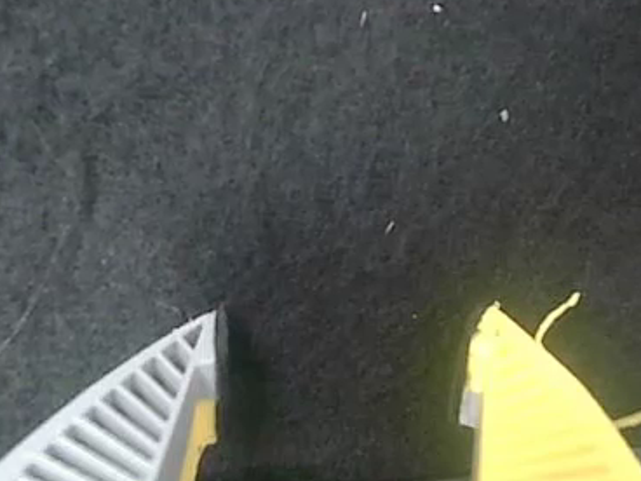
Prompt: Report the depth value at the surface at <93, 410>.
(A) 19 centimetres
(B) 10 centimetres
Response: (B)

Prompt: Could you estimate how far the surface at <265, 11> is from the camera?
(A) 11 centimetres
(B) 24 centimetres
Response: (A)

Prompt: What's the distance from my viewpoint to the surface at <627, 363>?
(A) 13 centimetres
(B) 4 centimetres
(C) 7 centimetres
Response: (A)

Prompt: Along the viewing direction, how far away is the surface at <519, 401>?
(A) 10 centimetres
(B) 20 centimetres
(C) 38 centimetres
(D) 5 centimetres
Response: (A)

